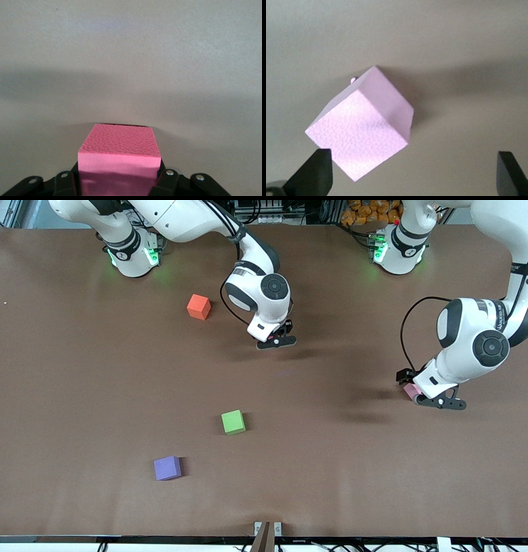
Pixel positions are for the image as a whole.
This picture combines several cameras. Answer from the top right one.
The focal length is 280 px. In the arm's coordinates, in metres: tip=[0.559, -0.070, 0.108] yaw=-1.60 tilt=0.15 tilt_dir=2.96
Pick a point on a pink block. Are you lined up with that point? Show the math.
Pink block: pixel (361, 132)
Spot straight below the gripper: (424, 95)
Error right in the image ≈ -0.047 m
Error up in the image ≈ -0.007 m
Image right, in the arm's axes = (cos(yaw), sin(yaw)) = (cos(-1.60), sin(-1.60)) = (-0.029, -1.000)
Image up, in the arm's axes = (-sin(yaw), cos(yaw)) = (1.000, -0.029)
Move = error right × image right + error up × image up = -0.047 × (-0.029, -1.000) + (-0.007) × (1.000, -0.029) = (-0.006, 0.047) m
New position = tip + move = (0.559, -0.070) + (-0.006, 0.047) = (0.553, -0.023) m
Distance to move = √((-0.006)² + 0.047²) = 0.047 m
Lined up (within 0.02 m)? 0.047 ≥ 0.02, so no
